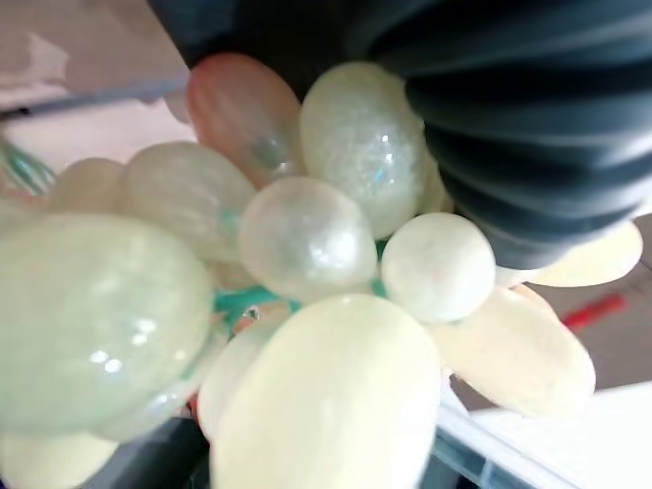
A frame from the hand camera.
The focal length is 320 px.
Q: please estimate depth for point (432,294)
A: Close to 6.3 centimeters.
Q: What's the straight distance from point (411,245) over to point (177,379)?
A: Roughly 5.3 centimeters.
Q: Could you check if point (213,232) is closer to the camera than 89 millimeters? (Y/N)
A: Y
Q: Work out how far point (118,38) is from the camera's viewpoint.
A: Maybe 16.3 centimeters.
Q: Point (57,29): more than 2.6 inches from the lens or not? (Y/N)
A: Y
